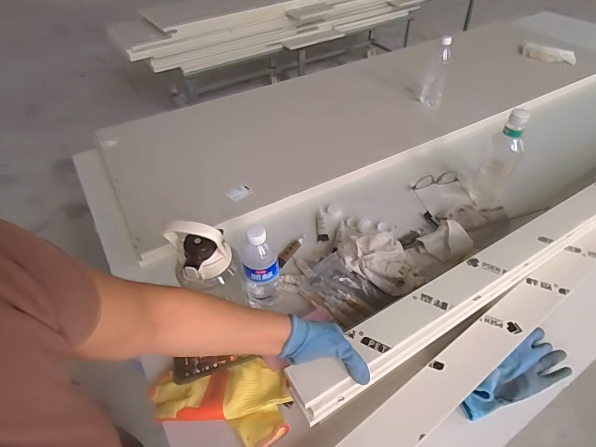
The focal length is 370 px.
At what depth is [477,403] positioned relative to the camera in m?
0.605

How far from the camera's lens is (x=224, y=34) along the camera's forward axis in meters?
2.385

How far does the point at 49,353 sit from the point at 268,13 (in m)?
2.668

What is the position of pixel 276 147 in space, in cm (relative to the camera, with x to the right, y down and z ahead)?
(-8.9, -32.1, 155.1)

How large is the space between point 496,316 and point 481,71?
134.4 cm

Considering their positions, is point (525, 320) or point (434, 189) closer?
point (525, 320)

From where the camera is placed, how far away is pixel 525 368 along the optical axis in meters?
0.633

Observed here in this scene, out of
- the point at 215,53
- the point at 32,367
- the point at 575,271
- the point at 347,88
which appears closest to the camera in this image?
the point at 32,367

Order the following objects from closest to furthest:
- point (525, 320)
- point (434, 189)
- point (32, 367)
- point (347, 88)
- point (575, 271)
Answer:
point (32, 367) → point (525, 320) → point (575, 271) → point (434, 189) → point (347, 88)

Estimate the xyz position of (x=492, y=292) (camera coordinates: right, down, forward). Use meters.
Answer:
(0.351, 0.125, 0.668)

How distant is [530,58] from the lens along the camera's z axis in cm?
157.4

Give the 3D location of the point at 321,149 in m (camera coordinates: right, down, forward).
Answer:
(0.103, -0.332, 1.646)

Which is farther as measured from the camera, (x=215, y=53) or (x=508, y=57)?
(x=215, y=53)

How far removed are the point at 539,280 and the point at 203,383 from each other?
2.154 ft

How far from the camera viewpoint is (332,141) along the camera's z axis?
1.600m

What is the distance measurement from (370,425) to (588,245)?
2.040 ft

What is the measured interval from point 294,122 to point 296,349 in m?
1.160

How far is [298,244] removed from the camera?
0.872 metres

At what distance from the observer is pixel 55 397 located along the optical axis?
0.247m

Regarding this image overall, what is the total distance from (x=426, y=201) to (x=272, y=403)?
0.660 m

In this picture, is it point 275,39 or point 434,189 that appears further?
point 275,39

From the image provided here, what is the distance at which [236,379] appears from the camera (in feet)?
2.029

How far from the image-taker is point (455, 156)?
123.4 cm
